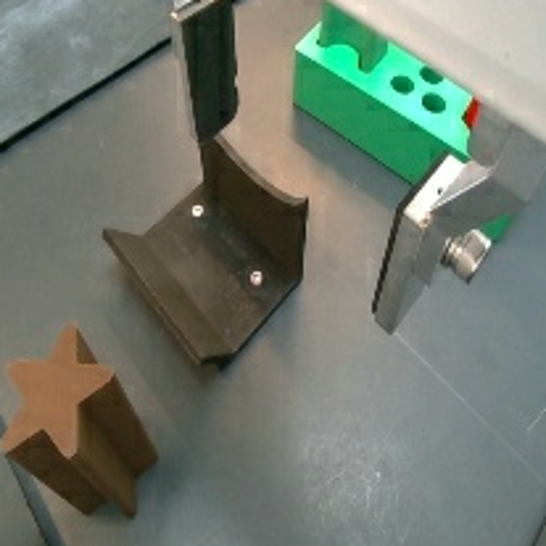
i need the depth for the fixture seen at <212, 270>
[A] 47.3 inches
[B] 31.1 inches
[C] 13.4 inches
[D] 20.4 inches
C
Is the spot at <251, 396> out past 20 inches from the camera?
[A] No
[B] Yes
A
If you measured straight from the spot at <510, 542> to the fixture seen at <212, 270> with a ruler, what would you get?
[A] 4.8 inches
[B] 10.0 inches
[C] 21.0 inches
B
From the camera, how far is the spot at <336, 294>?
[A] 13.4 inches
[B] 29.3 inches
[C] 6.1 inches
A
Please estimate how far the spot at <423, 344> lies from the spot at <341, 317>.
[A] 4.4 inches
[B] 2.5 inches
B
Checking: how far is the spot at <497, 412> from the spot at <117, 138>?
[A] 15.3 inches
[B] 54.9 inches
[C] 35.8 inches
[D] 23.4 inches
A
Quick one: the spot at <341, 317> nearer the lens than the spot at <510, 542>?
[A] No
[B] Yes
A
